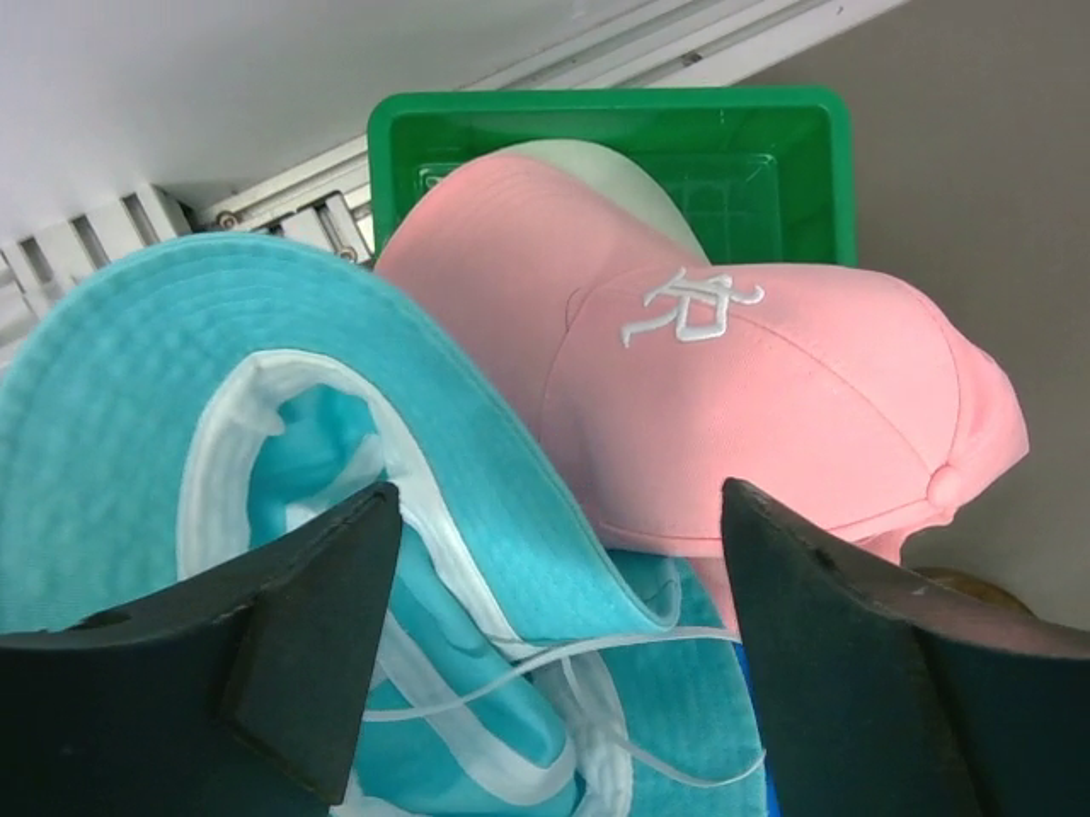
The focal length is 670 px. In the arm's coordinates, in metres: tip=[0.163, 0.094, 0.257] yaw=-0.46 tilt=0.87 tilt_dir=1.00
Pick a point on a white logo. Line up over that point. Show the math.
White logo: pixel (682, 307)
Where the gripper would land: (508, 441)
Error right in the picture ≈ 0.054 m
Error up in the picture ≈ 0.055 m
Picture right, in the arm's axes = (cos(yaw), sin(yaw)) = (cos(-0.46), sin(-0.46)) = (0.896, -0.444)
Picture up, in the arm's axes = (-sin(yaw), cos(yaw)) = (0.444, 0.896)
Move = error right * picture right + error up * picture up = 0.054 * (0.896, -0.444) + 0.055 * (0.444, 0.896) = (0.073, 0.025) m
Target = tip + move = (0.163, 0.094) + (0.073, 0.025) = (0.236, 0.119) m
Distance to move = sqrt(0.073^2 + 0.025^2) = 0.077 m
Lined up before moving (within 0.02 m)? 0.077 >= 0.02, so no
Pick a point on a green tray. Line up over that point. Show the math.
Green tray: pixel (605, 128)
Where the gripper would land: (508, 441)
Error right in the picture ≈ 0.051 m
Error up in the picture ≈ 0.169 m
Picture right, in the arm's axes = (cos(yaw), sin(yaw)) = (cos(-0.46), sin(-0.46)) = (0.896, -0.444)
Picture up, in the arm's axes = (-sin(yaw), cos(yaw)) = (0.444, 0.896)
Move = error right * picture right + error up * picture up = 0.051 * (0.896, -0.444) + 0.169 * (0.444, 0.896) = (0.121, 0.129) m
Target = tip + move = (0.163, 0.094) + (0.121, 0.129) = (0.284, 0.223) m
Distance to move = sqrt(0.121^2 + 0.129^2) = 0.177 m
Lined up before moving (within 0.02 m)? 0.177 >= 0.02, so no
